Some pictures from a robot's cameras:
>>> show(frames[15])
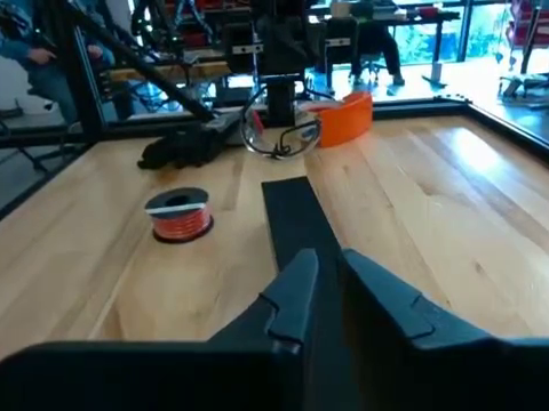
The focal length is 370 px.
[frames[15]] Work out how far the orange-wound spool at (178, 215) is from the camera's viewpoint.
Its depth is about 39.6 centimetres.

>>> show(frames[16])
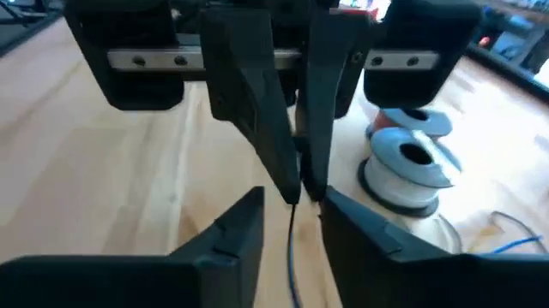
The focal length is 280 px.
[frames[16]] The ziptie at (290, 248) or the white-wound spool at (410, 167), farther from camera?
The farther one is the white-wound spool.

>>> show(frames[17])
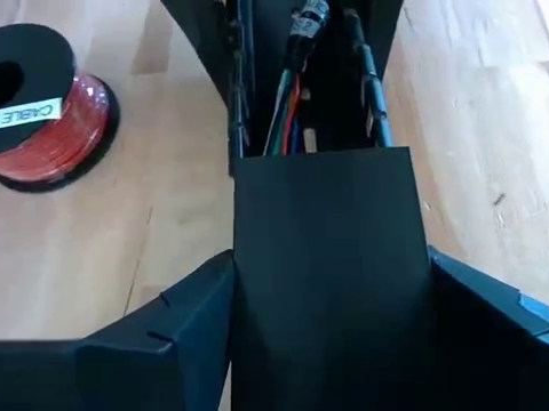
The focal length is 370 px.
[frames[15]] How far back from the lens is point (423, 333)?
Maybe 5.9 centimetres.

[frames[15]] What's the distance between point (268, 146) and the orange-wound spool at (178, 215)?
About 25.2 centimetres, straight-line.

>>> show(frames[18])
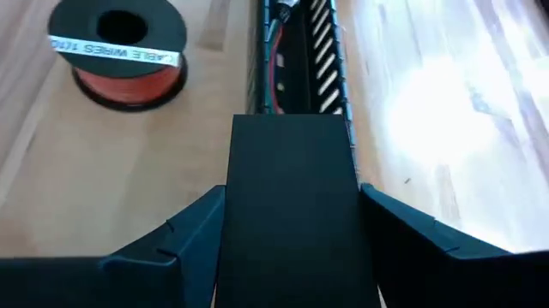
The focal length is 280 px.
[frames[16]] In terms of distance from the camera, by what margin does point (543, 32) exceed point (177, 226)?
Point (543, 32) sits 177.1 centimetres further back.

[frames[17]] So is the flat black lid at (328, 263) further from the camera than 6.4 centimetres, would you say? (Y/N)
Y.

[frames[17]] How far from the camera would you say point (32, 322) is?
Its depth is about 15.3 centimetres.

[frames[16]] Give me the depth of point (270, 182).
Looks like 20.8 centimetres.

